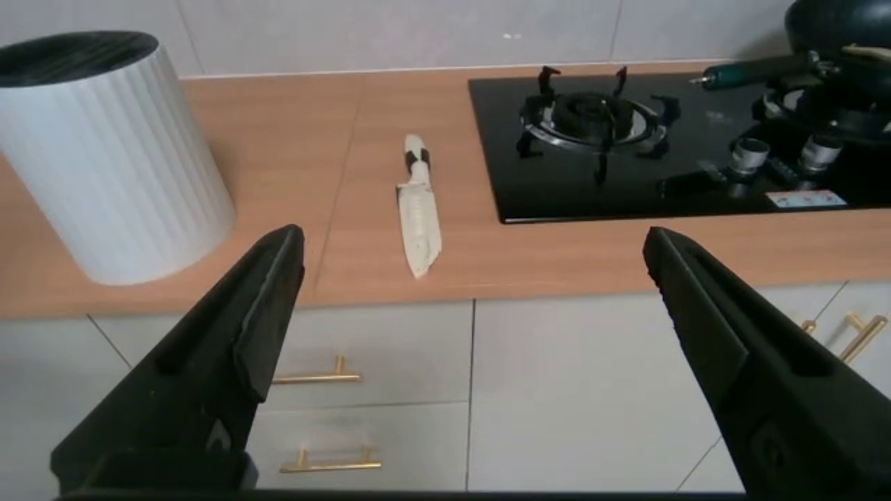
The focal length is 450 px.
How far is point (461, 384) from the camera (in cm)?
58.7
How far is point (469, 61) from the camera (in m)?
0.87
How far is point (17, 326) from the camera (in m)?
0.45
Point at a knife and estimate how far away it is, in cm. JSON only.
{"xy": [422, 238], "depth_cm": 46.5}
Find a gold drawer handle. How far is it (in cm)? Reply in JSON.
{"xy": [868, 329], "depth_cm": 50.5}
